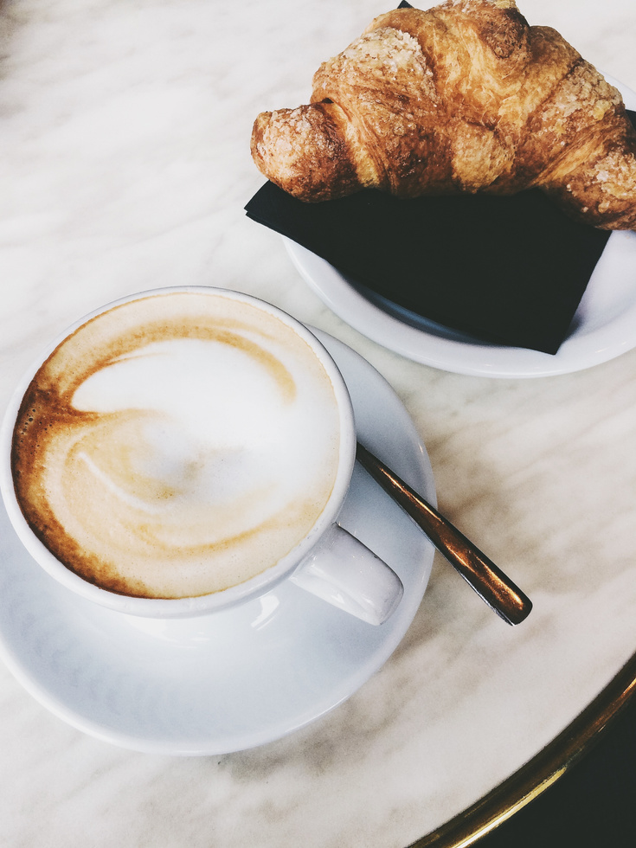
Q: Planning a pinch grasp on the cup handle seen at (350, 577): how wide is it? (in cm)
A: 1.8 cm
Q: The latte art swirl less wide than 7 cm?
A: no
